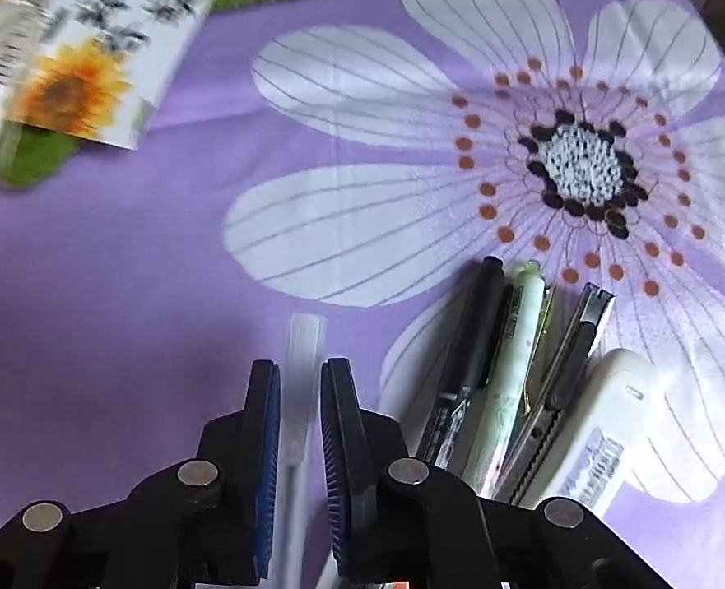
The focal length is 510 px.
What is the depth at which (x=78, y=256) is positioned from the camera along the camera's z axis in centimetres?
17.6

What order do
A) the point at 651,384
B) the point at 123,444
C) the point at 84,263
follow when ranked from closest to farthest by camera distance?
the point at 651,384
the point at 123,444
the point at 84,263

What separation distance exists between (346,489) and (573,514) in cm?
3.6

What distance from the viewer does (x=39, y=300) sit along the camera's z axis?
0.172m

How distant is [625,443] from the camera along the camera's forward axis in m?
0.129

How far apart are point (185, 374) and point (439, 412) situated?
0.273 feet

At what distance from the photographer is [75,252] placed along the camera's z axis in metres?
0.177

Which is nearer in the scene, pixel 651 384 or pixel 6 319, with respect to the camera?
pixel 651 384

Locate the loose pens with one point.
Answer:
[517,405]

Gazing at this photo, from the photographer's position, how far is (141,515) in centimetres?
6.2

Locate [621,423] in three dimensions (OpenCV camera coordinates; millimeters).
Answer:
(76, 38, 131)

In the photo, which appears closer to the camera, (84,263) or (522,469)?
(522,469)

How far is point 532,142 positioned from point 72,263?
0.184 metres

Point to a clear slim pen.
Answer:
[295, 471]

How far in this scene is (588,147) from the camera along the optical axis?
176mm

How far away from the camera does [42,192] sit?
185 mm

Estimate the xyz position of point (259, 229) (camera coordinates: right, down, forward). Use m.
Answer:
(-0.036, -0.023, 0.175)

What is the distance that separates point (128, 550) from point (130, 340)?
123 millimetres

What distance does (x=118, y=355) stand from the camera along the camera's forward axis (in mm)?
164
